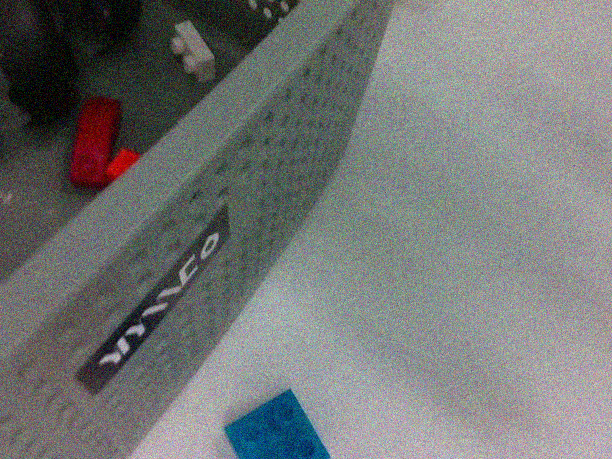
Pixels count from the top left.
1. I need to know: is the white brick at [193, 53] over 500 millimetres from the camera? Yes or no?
No
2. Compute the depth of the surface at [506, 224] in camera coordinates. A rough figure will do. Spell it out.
Three hundred two millimetres
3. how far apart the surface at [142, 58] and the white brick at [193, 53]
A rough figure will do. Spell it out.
Thirty-three millimetres
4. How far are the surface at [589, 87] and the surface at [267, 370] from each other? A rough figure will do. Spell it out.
Two hundred sixty-five millimetres
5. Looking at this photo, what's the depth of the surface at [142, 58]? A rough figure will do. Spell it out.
Three hundred twenty-six millimetres
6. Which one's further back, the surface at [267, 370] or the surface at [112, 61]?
The surface at [112, 61]
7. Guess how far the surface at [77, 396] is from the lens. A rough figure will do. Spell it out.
One hundred forty-two millimetres
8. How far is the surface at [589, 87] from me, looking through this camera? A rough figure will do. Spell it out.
Three hundred fifty-nine millimetres
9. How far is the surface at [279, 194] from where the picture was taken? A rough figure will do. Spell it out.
Two hundred four millimetres
